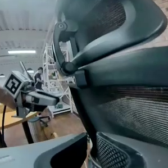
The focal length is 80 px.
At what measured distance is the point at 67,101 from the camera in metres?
2.569

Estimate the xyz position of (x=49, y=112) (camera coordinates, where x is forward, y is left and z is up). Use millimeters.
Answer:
(2364, 1048, -836)

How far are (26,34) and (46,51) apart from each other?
1.615 m

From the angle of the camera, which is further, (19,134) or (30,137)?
(19,134)

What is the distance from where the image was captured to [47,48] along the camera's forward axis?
2.002 metres

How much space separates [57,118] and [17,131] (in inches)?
37.81

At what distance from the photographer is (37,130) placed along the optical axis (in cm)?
138.2

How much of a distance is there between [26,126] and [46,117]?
1.305 m

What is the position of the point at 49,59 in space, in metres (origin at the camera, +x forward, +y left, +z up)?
(2.088, 0.872, 0.620)

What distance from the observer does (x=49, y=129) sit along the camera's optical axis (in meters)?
1.519

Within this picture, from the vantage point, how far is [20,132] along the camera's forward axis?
4.426 ft

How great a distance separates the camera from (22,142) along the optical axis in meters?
1.065

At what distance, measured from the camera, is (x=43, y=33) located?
9.334 feet

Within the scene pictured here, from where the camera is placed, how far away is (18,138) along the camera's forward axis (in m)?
1.159

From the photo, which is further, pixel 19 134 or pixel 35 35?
pixel 35 35

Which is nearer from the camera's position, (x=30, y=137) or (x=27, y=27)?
(x=30, y=137)

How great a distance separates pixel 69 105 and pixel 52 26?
2308 mm
